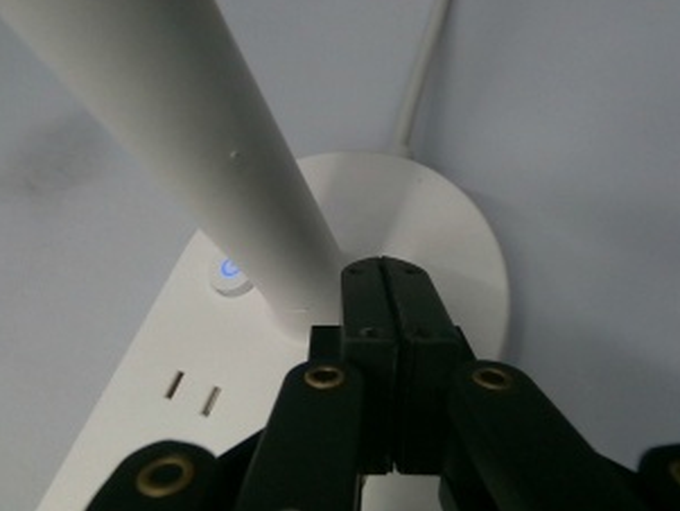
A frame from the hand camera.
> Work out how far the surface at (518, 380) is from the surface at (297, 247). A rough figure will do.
About 47mm.
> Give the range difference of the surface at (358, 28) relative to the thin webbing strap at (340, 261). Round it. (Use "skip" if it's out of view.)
skip
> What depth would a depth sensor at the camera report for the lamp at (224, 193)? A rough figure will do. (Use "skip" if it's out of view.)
It's 76mm away.
